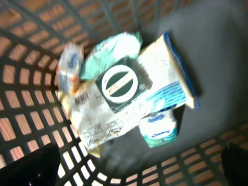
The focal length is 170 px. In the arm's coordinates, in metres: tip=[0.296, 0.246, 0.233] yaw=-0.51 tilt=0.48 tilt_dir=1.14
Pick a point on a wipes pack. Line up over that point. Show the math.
Wipes pack: at (127, 95)
Spot straight below the gripper: (142, 118)
Gap right in the image ≈ -0.022 m
Gap up in the image ≈ 0.033 m
Image right, in the arm's axes = (cos(yaw), sin(yaw)) = (cos(-0.51), sin(-0.51)) = (0.873, -0.488)
Image up, in the arm's axes = (-sin(yaw), cos(yaw)) = (0.488, 0.873)
Move = gap right × image right + gap up × image up = -0.022 × (0.873, -0.488) + 0.033 × (0.488, 0.873) = (-0.003, 0.040) m
Goal = tip + move = (0.296, 0.246) + (-0.003, 0.040) = (0.293, 0.286) m
Distance to move = √((-0.003)² + 0.040²) = 0.040 m
Lined up before moving (within 0.02 m)? 0.040 ≥ 0.02, so no
